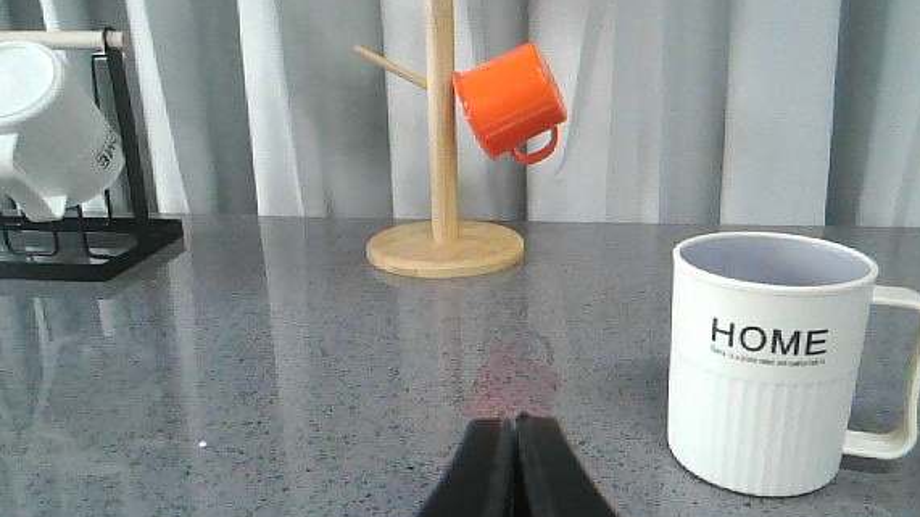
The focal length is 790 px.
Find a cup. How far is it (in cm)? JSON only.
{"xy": [770, 306], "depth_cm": 30.8}
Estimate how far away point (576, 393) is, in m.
0.431
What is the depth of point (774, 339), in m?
0.312
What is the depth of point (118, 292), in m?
0.582
